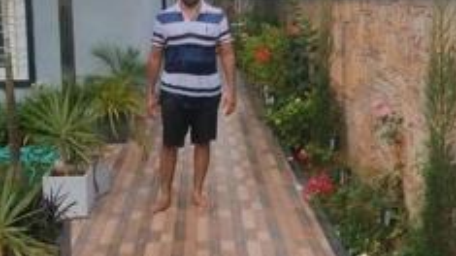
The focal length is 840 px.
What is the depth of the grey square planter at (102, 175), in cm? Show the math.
Opposite edges: (103, 159), (103, 196)
Real size ≈ 27.8 cm
Apparent size = 196 - 159 = 37 px
Depth = focal length · real size / apparent size = 840 · 27.8 / 37 = 631.1 cm
